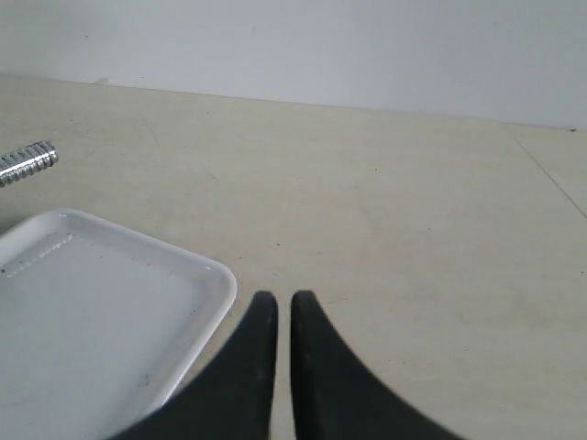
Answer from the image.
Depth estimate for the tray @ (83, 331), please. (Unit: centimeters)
roughly 29.9 cm
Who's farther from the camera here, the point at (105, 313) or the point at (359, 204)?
the point at (359, 204)
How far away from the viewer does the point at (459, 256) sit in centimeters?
roughly 40.7 cm
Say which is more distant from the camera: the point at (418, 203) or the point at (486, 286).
the point at (418, 203)
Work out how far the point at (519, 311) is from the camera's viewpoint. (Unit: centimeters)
roughly 35.7 cm
